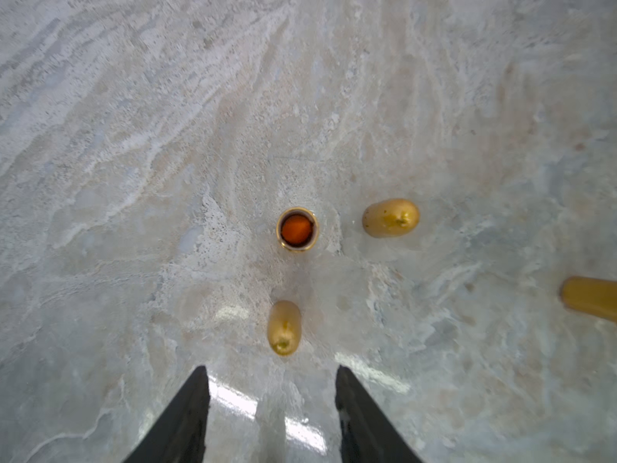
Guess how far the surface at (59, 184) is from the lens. Maybe 5.8 inches.
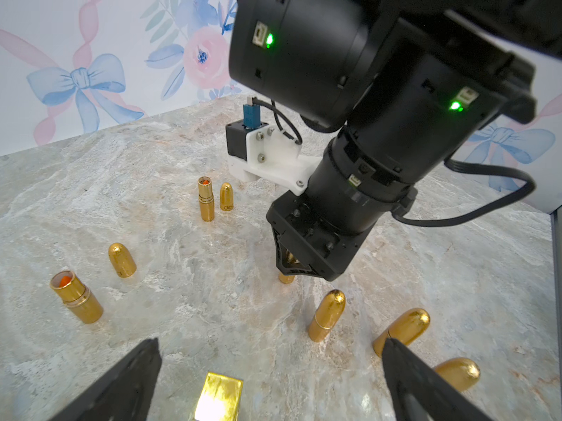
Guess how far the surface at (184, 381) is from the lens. Maybe 7.8 inches.
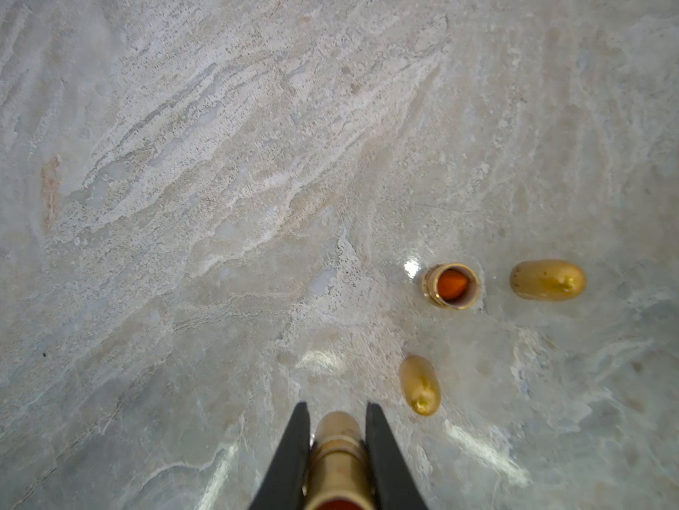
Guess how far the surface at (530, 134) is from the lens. Maybe 6.3 inches.
